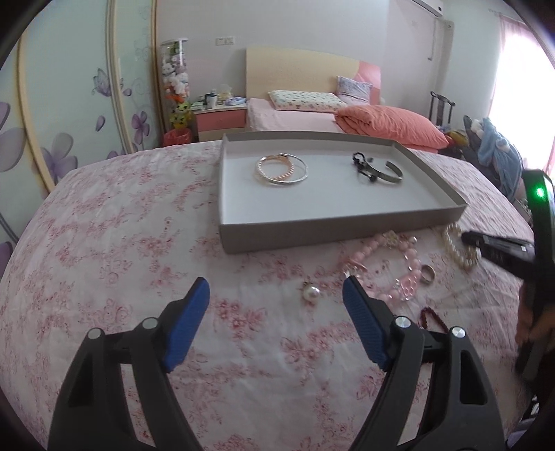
Q1. Tell me the distance from the camera to point (310, 108). A rough figure will do.
A1. About 157 centimetres from the camera.

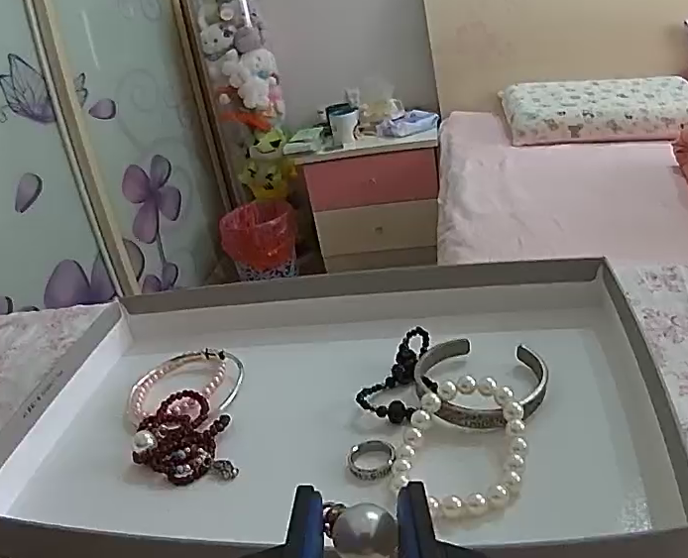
Q2. Tell me the distance from the camera to point (401, 366). A rough figure will do.
A2. About 32 centimetres from the camera.

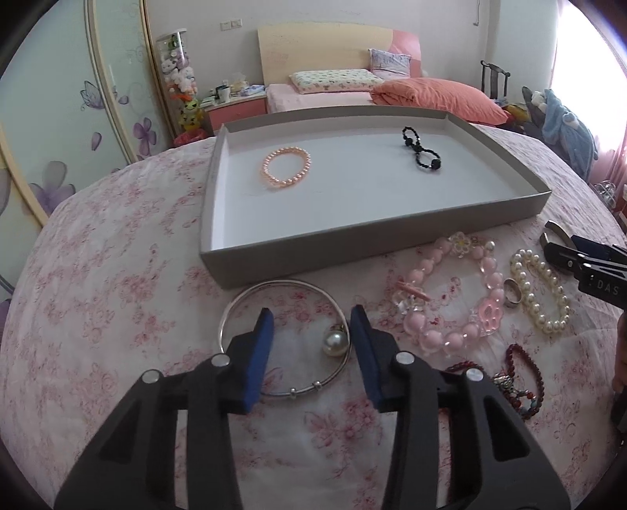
Q3. Tell me the distance from the camera to point (348, 412). A rough figure will do.
A3. About 10 centimetres from the camera.

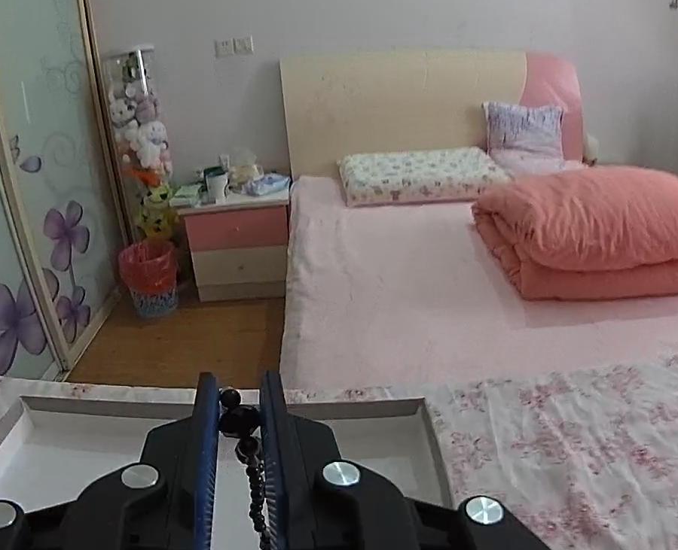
Q4. Tell me the distance from the camera to point (145, 323). A rough figure will do.
A4. About 189 centimetres from the camera.

